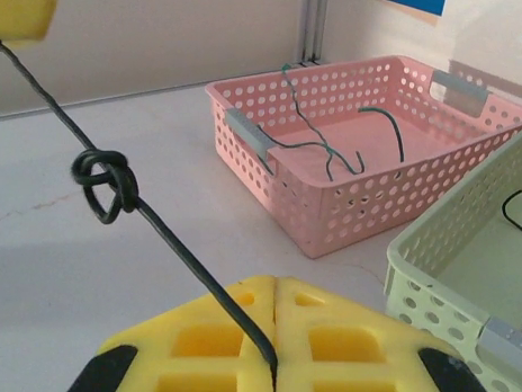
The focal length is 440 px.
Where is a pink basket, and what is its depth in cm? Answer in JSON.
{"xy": [325, 215], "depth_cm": 33.8}
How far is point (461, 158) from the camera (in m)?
0.40
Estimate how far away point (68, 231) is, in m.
0.38
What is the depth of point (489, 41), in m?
0.57
